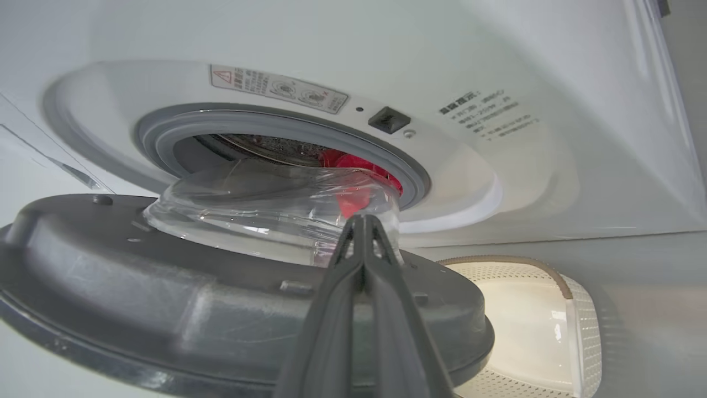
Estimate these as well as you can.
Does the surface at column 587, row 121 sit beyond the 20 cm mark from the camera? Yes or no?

No

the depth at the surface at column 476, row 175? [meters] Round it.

Maybe 0.26 m.

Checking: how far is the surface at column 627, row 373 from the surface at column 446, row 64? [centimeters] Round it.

roughly 49 cm

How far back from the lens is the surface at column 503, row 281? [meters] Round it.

Approximately 0.47 m.

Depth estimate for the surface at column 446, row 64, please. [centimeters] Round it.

It's roughly 13 cm from the lens.

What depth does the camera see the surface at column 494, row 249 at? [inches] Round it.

About 18 in.

